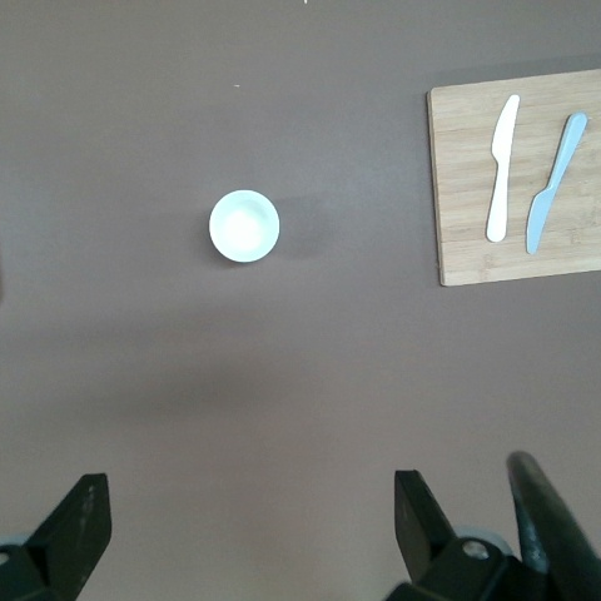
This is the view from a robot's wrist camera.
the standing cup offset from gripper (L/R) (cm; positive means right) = -2.8
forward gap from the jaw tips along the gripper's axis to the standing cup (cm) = 40.5
